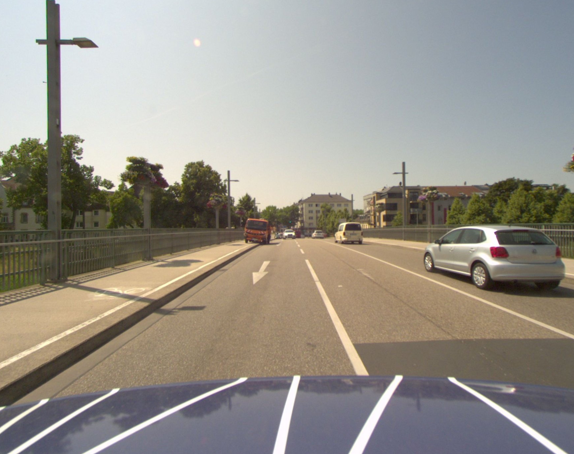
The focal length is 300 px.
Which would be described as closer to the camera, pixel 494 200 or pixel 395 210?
pixel 494 200

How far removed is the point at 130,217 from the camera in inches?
2233

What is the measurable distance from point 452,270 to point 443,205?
7141 centimetres

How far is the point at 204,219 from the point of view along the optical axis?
5471 cm

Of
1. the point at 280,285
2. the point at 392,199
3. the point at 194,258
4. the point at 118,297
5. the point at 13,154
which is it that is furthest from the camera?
the point at 392,199

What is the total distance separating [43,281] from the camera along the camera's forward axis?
24.3ft

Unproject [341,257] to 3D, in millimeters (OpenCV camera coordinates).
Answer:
(2651, 1469, 14438)

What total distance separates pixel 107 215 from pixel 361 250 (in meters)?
71.8

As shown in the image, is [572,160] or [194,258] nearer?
[572,160]

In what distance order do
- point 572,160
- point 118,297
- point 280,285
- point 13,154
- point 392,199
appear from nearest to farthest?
point 118,297
point 280,285
point 572,160
point 13,154
point 392,199

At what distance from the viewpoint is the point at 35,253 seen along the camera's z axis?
718 centimetres

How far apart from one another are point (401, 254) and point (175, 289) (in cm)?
1198

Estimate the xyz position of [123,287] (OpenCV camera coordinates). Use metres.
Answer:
(-4.19, 1.54, 7.89)

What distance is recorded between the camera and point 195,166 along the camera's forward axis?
191 ft

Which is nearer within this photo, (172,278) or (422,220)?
(172,278)

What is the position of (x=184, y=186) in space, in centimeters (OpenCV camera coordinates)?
(-1895, -750, 5641)

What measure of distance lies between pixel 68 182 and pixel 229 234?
119 feet

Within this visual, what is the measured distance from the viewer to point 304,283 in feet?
27.9

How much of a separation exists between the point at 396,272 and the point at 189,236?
12.2m

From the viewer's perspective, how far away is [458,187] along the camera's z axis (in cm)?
7490

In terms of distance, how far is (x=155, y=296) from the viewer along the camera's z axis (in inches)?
268

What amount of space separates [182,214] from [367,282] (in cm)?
5482

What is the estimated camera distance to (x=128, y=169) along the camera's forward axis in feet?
38.7
